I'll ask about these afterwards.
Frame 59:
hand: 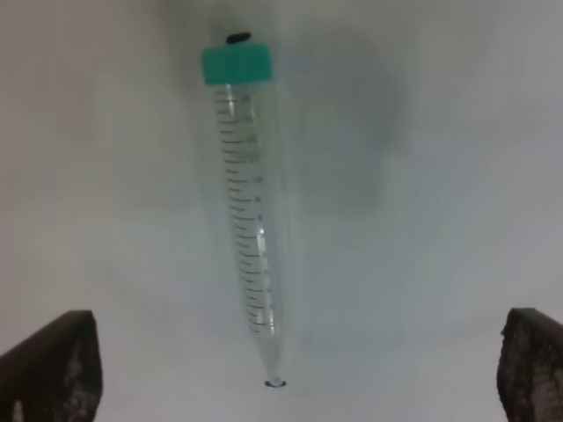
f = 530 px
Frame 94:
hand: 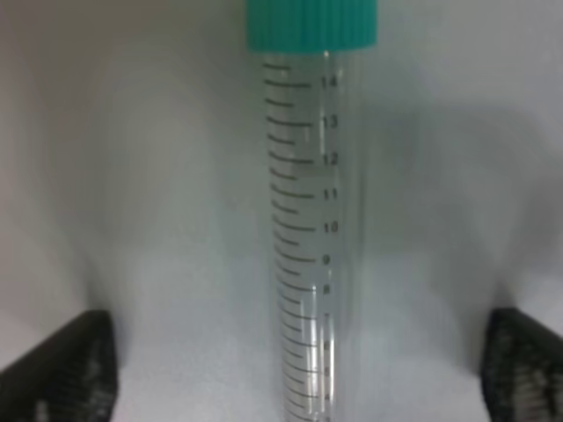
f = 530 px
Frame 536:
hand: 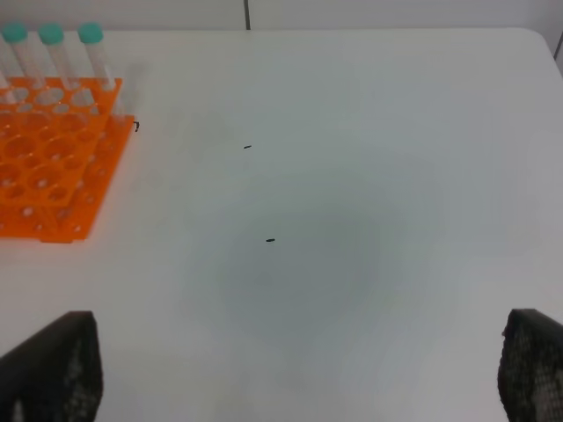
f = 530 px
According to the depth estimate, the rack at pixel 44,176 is 460 millimetres from the camera.
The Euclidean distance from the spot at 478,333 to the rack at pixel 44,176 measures 376 millimetres.
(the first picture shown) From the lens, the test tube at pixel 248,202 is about 197 millimetres away.
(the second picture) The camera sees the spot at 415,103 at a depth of 113 millimetres.
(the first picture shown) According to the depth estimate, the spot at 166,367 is 213 millimetres from the camera.
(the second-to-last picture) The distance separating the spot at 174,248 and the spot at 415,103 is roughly 64 millimetres.
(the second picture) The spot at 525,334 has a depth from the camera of 107 millimetres.
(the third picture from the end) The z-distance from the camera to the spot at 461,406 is 212 millimetres.
